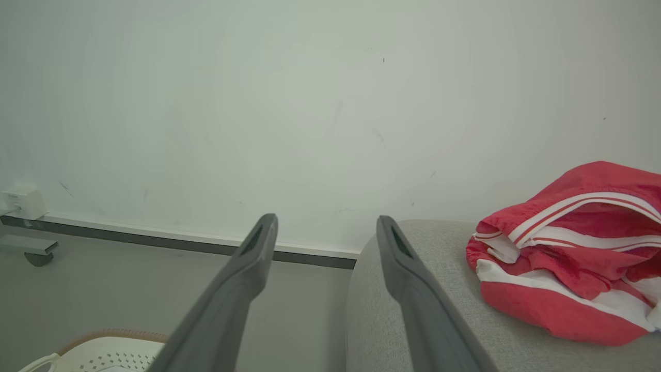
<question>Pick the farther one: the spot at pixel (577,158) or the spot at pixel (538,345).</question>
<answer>spot at pixel (577,158)</answer>
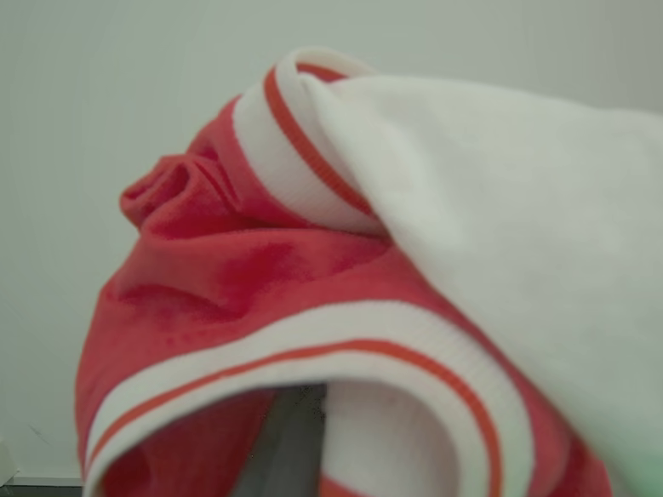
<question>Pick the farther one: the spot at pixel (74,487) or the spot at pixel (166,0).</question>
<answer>spot at pixel (74,487)</answer>
